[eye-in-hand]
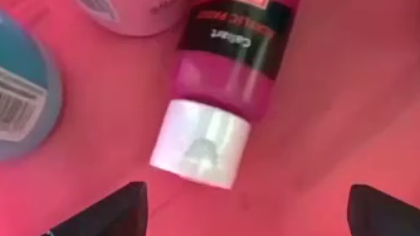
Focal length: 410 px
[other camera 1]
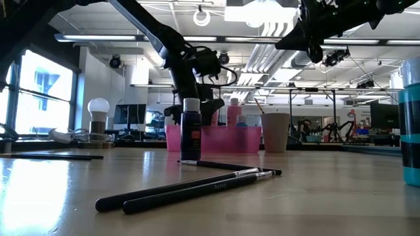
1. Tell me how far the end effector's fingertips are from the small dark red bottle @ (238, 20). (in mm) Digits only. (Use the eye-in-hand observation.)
53
